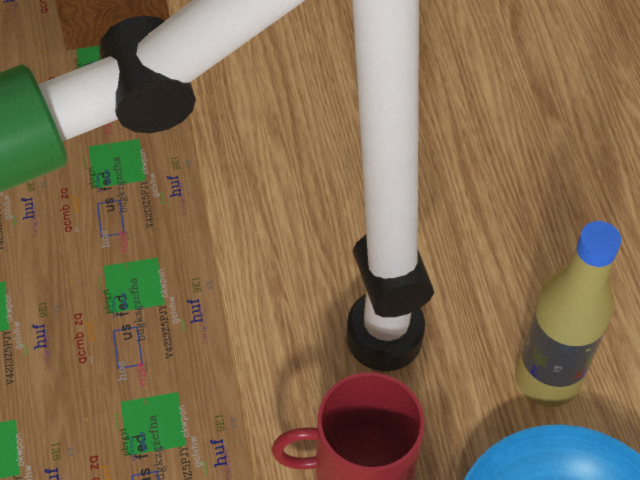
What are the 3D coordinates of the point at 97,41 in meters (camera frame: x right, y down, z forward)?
(-0.433, -0.386, 2.463)

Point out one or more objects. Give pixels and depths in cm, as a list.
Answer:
- bottle (569,320): 99.9 cm

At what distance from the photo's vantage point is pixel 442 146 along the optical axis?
127.2 centimetres

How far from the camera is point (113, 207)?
7.465 ft

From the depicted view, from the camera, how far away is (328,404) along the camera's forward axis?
1022 millimetres

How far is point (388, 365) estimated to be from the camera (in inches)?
44.18

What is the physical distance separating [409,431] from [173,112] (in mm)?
371

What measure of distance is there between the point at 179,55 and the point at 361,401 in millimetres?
385

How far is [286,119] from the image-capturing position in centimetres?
128.7

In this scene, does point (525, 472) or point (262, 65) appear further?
point (262, 65)

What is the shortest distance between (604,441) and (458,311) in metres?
0.186

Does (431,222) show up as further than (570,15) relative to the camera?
No

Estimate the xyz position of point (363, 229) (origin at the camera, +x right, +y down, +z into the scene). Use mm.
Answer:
(42, -10, 1217)

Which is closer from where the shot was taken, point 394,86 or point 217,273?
point 394,86

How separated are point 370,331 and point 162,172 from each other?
1268 mm

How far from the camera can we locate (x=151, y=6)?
2411mm

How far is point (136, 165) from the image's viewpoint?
232.6 cm

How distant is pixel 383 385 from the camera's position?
1.031 meters
